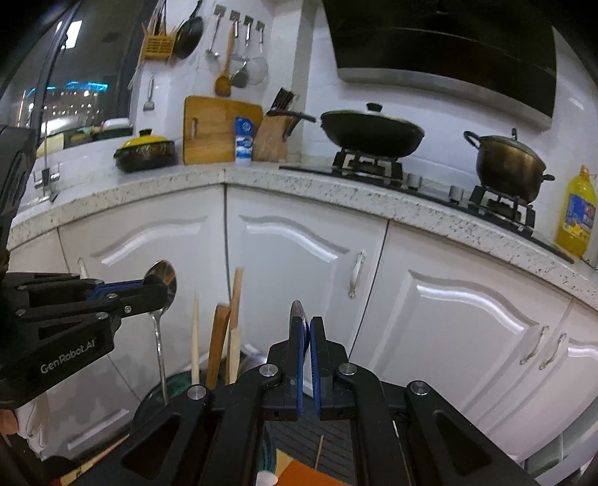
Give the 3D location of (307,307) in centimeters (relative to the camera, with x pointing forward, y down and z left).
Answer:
(58.3, 10.7, -1.6)

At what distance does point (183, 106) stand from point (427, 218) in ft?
2.804

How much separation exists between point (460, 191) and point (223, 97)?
2.951 feet

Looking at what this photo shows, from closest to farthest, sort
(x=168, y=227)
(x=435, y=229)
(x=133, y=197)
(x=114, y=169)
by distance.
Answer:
(x=435, y=229) → (x=133, y=197) → (x=168, y=227) → (x=114, y=169)

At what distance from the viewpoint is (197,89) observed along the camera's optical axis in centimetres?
61.7

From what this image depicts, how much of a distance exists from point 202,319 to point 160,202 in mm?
411

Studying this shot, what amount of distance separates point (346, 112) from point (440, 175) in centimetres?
50.2

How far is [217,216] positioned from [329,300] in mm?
386

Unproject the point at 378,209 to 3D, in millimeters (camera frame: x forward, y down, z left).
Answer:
(372, -95, -134)

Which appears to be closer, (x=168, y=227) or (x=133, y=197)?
(x=133, y=197)

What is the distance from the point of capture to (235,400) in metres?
0.062

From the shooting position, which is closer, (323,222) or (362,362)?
(323,222)

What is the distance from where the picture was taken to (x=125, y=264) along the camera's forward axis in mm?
419

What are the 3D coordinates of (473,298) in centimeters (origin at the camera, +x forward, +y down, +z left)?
(33.8, 6.2, -32.1)

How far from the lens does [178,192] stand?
47.9cm

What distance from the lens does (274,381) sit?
2.98 inches

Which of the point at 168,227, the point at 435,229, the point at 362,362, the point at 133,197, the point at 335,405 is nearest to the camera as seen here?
the point at 335,405

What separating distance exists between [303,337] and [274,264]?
19.70 inches

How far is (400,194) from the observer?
381mm

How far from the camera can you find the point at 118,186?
33.0 cm

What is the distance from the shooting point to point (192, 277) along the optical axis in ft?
2.017

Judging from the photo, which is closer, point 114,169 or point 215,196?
point 215,196

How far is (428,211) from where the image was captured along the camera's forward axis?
324mm
